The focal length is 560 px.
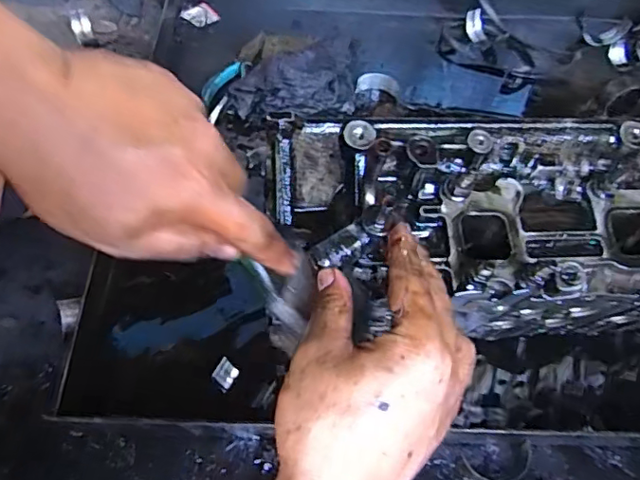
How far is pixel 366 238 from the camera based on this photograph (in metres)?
0.324

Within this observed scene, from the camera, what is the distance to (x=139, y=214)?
0.785 ft

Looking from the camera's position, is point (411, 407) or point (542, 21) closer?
point (411, 407)

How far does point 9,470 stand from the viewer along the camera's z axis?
483 millimetres

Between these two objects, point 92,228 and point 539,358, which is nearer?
point 92,228

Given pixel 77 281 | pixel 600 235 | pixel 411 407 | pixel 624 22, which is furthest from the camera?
pixel 624 22

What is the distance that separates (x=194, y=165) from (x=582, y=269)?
0.262 metres

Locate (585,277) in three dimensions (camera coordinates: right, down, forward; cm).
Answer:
(17.5, 2.5, 36.8)

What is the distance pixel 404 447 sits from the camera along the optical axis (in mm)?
245

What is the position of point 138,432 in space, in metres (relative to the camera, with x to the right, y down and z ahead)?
(-0.166, 0.176, 0.506)

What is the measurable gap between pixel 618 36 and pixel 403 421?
2.857 ft

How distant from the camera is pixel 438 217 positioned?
1.210ft

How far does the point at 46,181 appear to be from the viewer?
0.229 meters

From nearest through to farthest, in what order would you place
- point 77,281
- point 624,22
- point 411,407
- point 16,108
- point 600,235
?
1. point 16,108
2. point 411,407
3. point 600,235
4. point 77,281
5. point 624,22

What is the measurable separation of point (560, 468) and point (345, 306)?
0.337 metres

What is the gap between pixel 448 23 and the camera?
2.910 ft

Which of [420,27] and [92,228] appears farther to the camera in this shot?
[420,27]

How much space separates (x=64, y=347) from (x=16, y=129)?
38.0cm

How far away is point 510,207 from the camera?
0.378 meters

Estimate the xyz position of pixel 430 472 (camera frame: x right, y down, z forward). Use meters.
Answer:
(0.099, 0.209, 0.499)

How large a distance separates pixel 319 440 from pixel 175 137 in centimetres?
14.7

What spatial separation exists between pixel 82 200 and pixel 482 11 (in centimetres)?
81.7

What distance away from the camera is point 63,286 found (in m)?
0.585
